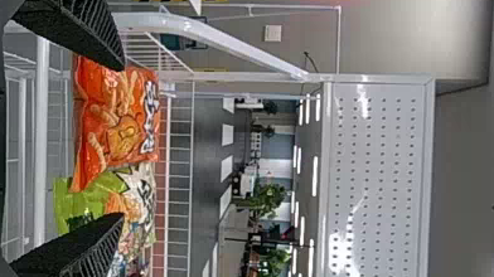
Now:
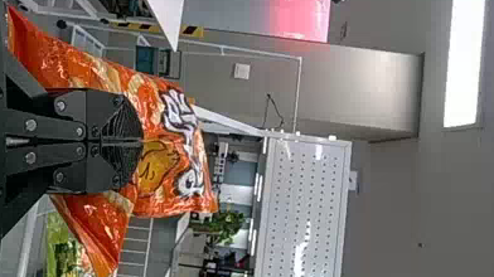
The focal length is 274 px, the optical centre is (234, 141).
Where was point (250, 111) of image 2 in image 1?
hidden
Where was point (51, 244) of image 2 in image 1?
[67, 225]
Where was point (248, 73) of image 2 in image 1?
[281, 34]
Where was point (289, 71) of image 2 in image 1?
[326, 24]
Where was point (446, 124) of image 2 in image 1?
out of view
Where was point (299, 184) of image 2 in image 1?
[366, 137]
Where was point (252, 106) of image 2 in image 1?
hidden
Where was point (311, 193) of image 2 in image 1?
[383, 147]
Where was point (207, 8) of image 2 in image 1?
out of view
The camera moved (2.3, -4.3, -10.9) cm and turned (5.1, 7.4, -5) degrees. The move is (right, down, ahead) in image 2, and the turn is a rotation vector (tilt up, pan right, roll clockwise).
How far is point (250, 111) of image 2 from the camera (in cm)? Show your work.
In image 1: hidden, so can't triangulate
Estimated depth ≈ 228.9 cm
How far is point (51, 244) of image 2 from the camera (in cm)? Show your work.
In image 1: (67, 225)
Lens distortion: small
Without the rotation = (67, 225) rotated by (-5.1, -7.4, 5) degrees = (-2, 244)
Parallax in x = -2 − 51 = -53 px
Pixels from centre = -2 − 234 = -236 px
Depth = (focal length × move right − pixels from centre × move ahead) / parallax = (274 × 2.3 − (-236) × (-10.9)) / (-53) = (630.2 − 2572.4) / (-53) = -1942.2 / (-53) = 36.6 cm
